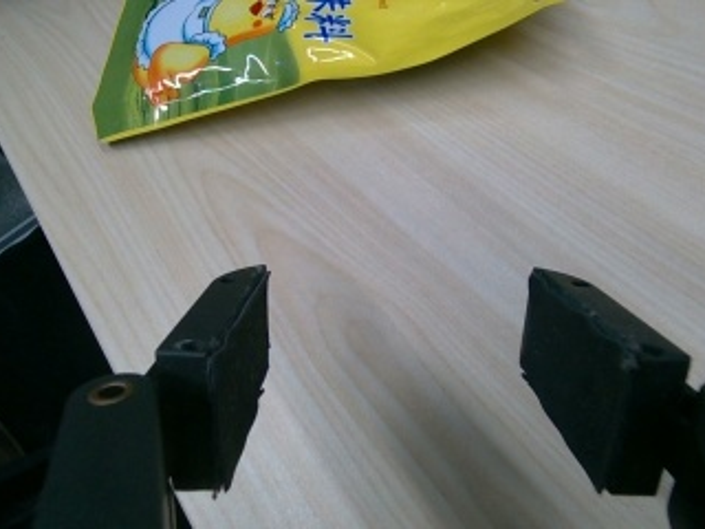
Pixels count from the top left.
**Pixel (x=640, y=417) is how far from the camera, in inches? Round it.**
3 inches

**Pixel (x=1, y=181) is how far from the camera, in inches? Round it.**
48 inches

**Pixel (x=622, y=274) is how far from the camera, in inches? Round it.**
5 inches

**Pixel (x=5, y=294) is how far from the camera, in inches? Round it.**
12 inches

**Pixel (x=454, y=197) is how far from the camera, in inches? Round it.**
6 inches

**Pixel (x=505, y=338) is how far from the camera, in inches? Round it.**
5 inches

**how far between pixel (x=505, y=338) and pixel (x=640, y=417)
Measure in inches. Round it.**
3 inches

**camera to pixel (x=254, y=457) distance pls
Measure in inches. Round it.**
6 inches

